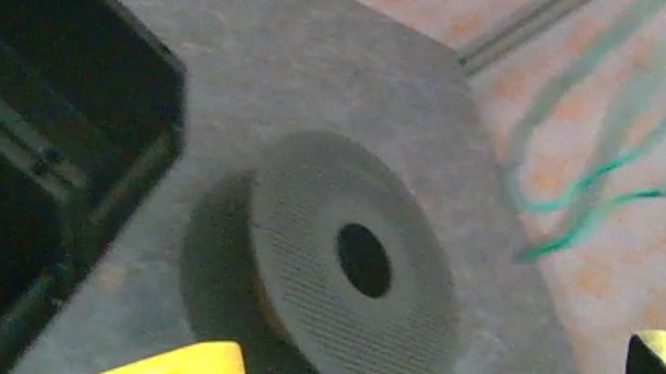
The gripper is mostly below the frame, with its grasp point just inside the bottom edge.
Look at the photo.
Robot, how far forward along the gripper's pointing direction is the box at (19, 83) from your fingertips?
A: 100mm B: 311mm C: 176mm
B
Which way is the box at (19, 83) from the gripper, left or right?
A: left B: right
A
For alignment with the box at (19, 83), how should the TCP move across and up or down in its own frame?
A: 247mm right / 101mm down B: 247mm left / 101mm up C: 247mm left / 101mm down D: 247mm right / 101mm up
C
